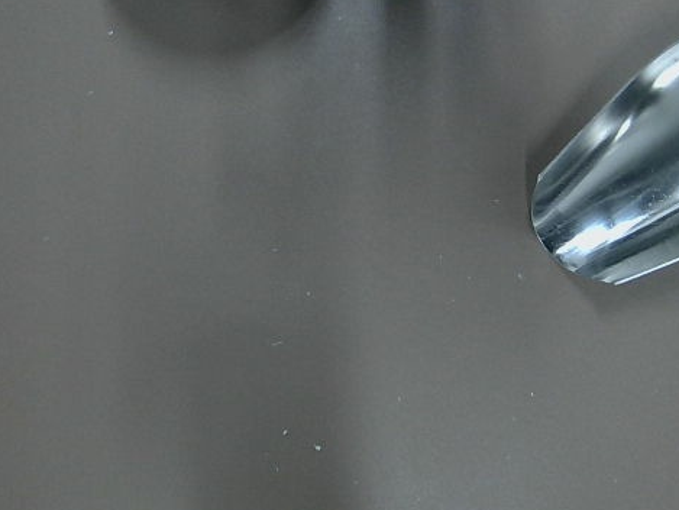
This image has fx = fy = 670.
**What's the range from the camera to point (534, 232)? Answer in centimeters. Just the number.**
36.4

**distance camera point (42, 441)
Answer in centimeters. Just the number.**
37.3

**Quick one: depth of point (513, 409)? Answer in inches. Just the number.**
14.2

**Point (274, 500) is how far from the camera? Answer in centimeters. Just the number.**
36.5

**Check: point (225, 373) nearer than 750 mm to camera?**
Yep

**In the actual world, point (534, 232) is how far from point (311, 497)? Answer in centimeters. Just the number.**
18.7

